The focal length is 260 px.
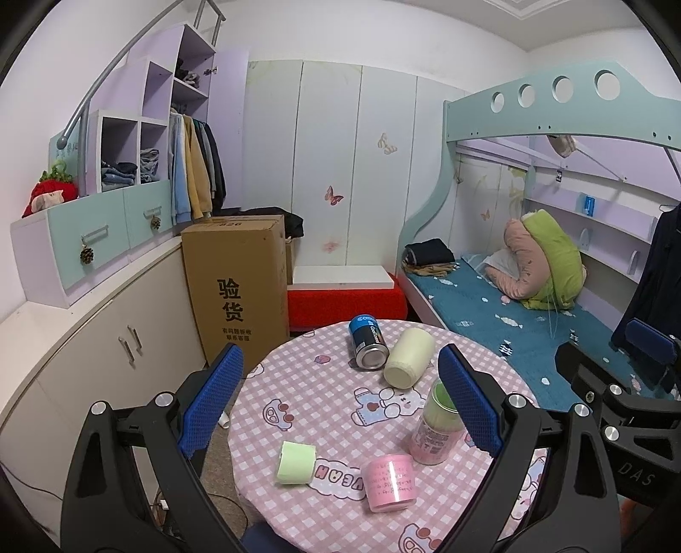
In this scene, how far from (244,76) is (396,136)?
1.088m

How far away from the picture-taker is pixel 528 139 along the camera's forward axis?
157.0 centimetres

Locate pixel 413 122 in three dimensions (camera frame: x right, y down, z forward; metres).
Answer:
(0.491, -1.028, 1.522)

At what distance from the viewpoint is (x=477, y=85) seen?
1418mm

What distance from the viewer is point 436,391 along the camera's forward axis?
0.272 m

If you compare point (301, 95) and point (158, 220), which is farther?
point (301, 95)

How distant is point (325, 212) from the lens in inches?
67.44

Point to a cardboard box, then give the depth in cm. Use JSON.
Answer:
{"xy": [238, 285], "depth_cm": 108.3}

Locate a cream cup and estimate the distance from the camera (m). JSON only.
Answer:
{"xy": [408, 358], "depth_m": 0.421}

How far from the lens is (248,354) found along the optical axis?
1227mm

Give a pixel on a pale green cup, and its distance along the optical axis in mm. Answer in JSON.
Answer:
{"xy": [296, 463], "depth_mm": 244}

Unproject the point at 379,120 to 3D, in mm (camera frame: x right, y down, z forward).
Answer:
(254, -1010, 1505)

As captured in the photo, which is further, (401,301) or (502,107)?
(401,301)

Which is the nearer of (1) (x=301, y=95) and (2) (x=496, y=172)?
(1) (x=301, y=95)

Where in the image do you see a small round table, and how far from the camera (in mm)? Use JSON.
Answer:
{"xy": [324, 408], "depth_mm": 390}

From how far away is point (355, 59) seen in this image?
131.6cm

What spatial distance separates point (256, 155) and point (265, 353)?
3.954 feet

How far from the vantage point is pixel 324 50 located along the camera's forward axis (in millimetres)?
1269

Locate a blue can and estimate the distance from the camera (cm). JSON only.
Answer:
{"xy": [367, 346], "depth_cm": 45.9}

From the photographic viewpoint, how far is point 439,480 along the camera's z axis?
254 millimetres

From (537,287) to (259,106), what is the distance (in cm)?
204.4

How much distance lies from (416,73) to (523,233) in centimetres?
131.1
